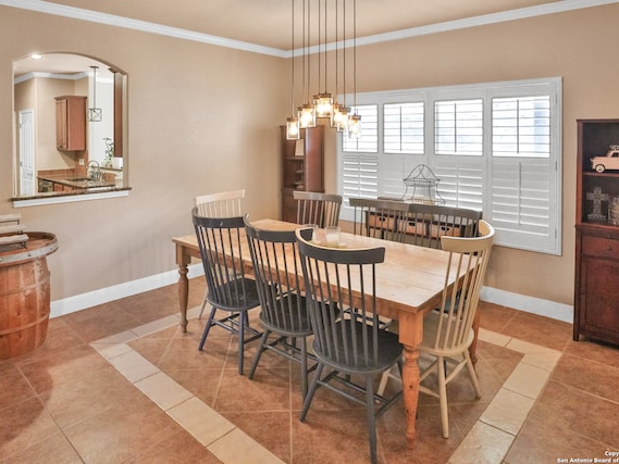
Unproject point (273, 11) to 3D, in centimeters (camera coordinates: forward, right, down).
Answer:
(389, -31, -190)

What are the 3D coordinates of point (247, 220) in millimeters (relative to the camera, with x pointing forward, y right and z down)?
(2703, -371, -72)

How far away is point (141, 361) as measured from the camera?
10.2ft

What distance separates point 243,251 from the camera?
3030mm

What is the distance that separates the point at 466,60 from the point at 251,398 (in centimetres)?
345

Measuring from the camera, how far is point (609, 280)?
3.24 m

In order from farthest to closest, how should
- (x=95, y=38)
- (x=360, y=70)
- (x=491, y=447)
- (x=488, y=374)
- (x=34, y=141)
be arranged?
1. (x=34, y=141)
2. (x=360, y=70)
3. (x=95, y=38)
4. (x=488, y=374)
5. (x=491, y=447)

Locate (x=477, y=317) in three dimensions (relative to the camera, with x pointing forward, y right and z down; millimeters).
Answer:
(2782, 1023, 525)

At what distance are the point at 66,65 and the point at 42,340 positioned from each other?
15.9 feet

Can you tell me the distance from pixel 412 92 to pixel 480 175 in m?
1.07

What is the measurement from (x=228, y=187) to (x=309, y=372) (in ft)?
9.60

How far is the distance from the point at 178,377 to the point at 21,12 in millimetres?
3019

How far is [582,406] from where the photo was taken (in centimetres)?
260

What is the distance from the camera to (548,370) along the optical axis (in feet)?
9.93

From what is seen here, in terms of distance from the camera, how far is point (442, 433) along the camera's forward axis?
2.36 m

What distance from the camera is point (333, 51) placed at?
5.15 meters

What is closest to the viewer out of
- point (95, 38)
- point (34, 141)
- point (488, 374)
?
point (488, 374)

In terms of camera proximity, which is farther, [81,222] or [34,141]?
[34,141]

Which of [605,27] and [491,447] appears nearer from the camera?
[491,447]

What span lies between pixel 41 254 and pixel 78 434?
1.30 m

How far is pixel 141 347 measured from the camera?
3.33 metres

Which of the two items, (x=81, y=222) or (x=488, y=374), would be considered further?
(x=81, y=222)

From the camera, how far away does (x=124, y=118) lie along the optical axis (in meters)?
4.22
